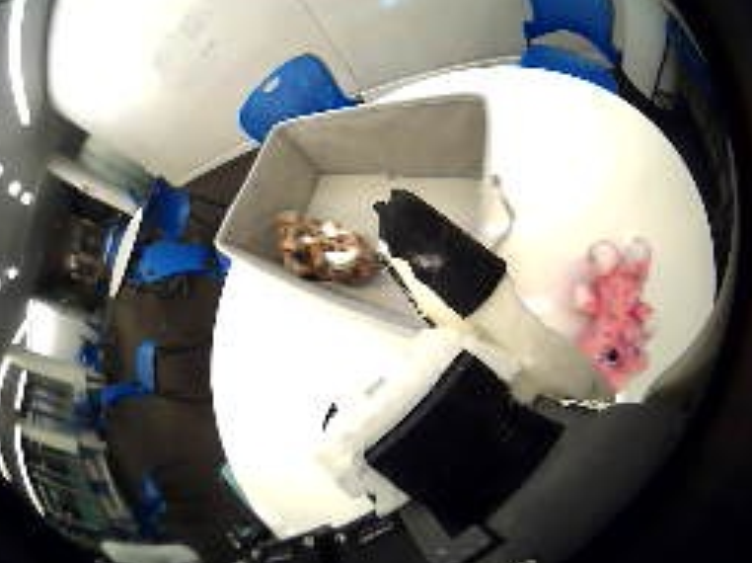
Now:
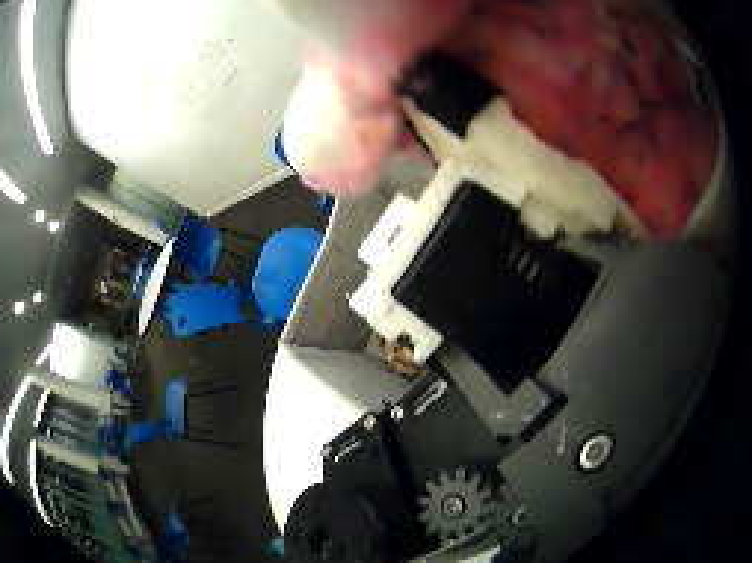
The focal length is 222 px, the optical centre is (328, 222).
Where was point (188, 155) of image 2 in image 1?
[160, 124]
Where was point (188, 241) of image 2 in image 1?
[157, 206]
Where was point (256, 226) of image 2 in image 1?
[220, 194]
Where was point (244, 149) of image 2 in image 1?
[216, 124]
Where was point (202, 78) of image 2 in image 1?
[180, 50]
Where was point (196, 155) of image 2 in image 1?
[169, 124]
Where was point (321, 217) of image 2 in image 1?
hidden
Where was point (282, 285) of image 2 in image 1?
hidden
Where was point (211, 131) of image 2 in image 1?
[185, 102]
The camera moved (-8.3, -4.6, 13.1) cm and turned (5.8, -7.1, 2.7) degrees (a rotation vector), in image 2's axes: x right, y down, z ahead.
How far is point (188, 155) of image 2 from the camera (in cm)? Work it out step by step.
In image 1: (160, 124)
Lens distortion: too large to triangulate
Depth ≈ 240.5 cm
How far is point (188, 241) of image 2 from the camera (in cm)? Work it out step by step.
In image 1: (157, 206)
Lens distortion: too large to triangulate
Depth ≈ 150.7 cm
